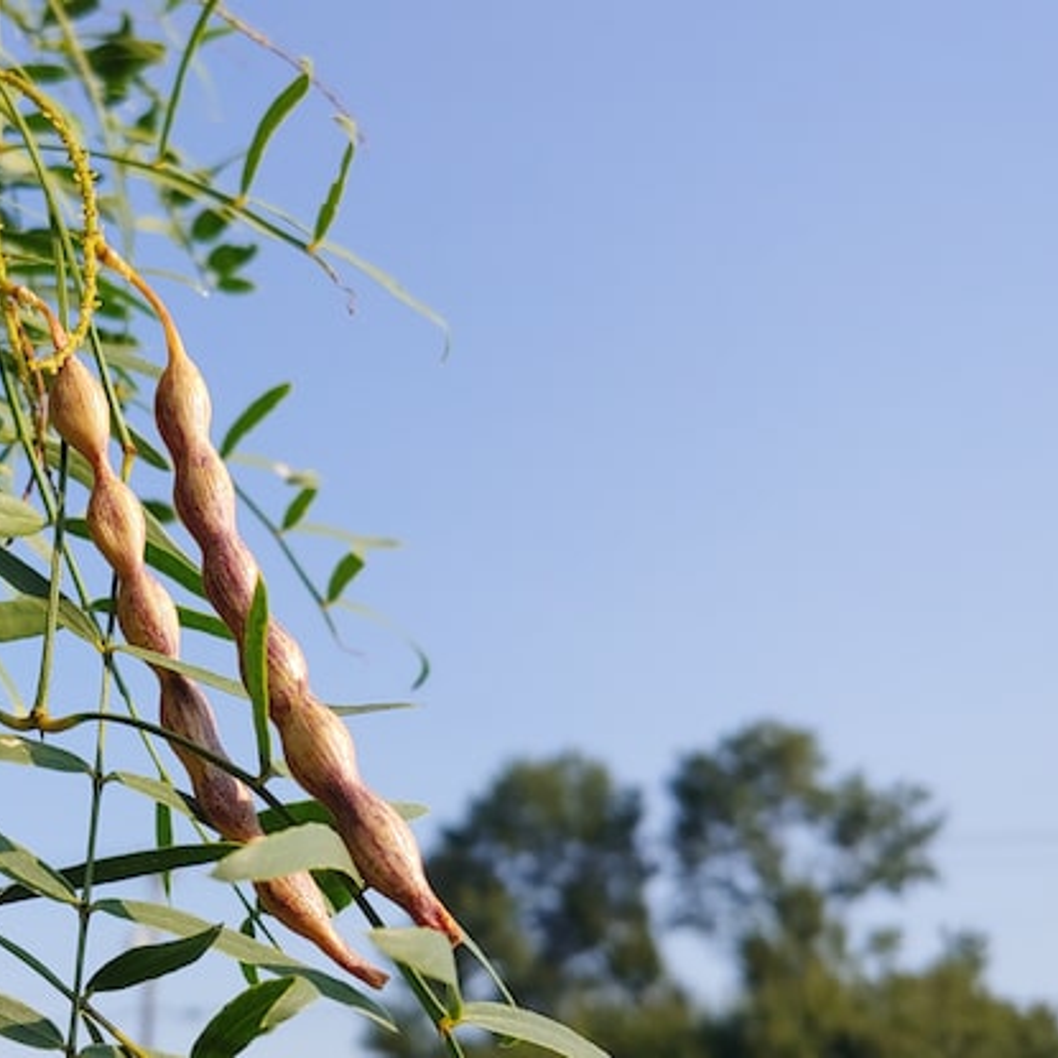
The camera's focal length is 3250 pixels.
The length of the mesquite pod at pixel (284, 656) is about 13.0 cm.
